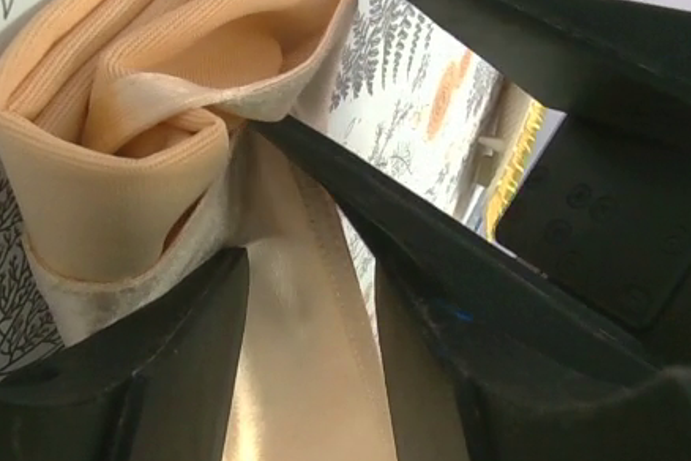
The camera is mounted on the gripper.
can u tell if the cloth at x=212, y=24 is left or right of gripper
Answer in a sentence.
It's left for the cloth at x=212, y=24.

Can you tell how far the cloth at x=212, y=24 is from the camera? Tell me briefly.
Maybe 96 mm.

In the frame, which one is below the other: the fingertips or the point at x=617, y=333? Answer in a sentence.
In the frame, the point at x=617, y=333 is below the fingertips.

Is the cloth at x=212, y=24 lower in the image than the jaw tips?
No.

